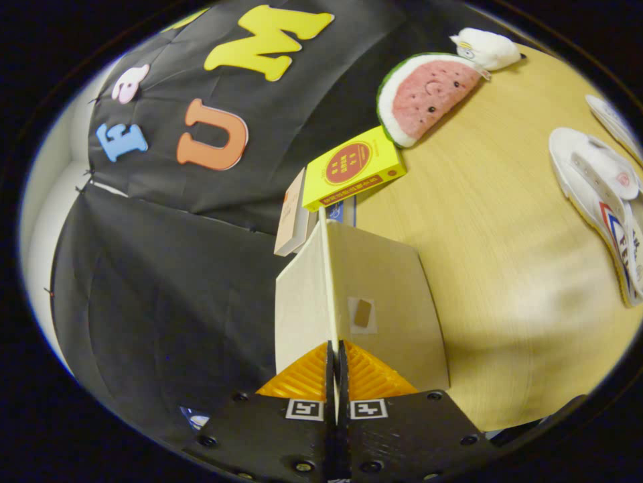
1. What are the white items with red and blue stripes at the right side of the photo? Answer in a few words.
A pair of shoes
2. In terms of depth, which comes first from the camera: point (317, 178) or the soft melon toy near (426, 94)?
the soft melon toy near (426, 94)
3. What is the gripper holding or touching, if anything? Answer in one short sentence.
The gripper is at the edge of a cream-coloured box-like object and seems to be gripping it.
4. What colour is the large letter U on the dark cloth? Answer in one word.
Orange
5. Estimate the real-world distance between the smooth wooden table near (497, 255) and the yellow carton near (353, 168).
roughly 35.1cm
